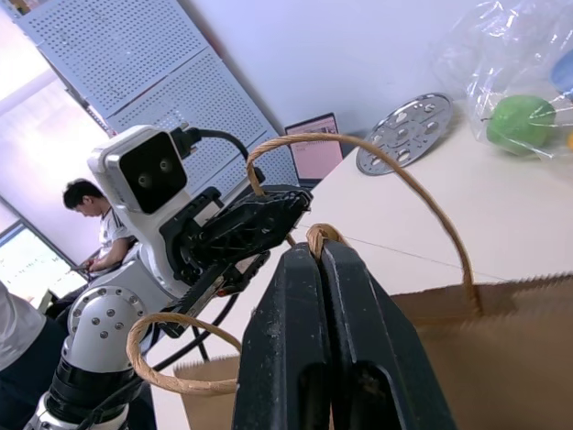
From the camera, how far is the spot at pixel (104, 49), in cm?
102.5 centimetres
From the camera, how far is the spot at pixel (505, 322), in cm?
10.1 centimetres
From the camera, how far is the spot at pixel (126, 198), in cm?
20.4 centimetres
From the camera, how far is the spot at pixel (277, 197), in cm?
17.7 centimetres
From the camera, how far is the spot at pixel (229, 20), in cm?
103.8 centimetres
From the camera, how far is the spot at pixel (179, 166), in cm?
22.3 centimetres
